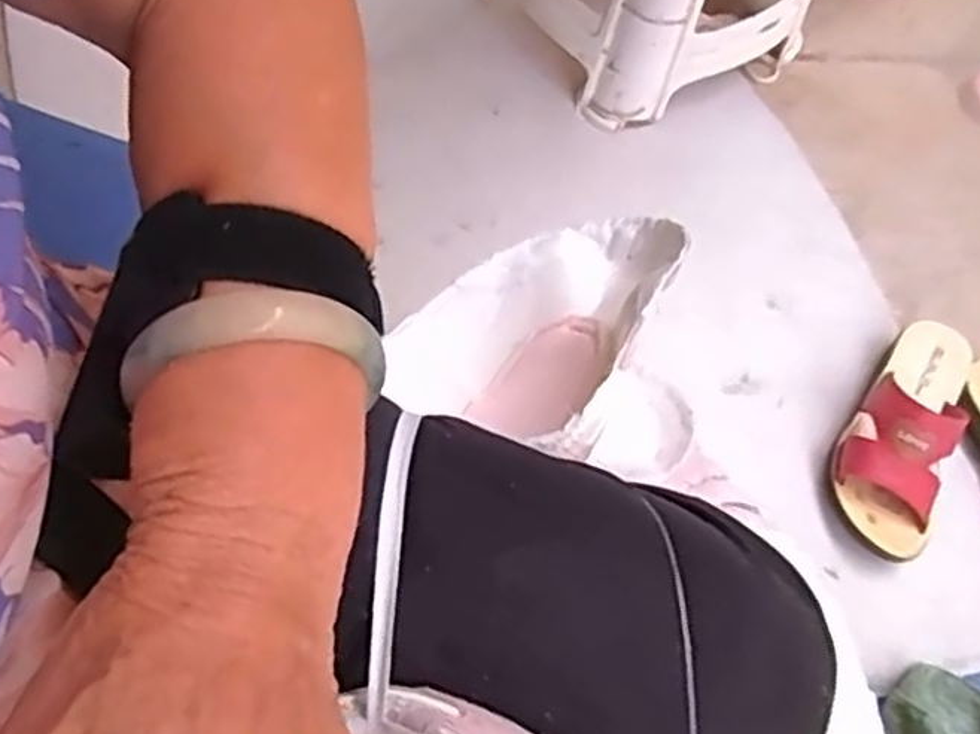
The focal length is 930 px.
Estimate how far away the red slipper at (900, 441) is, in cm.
80.5
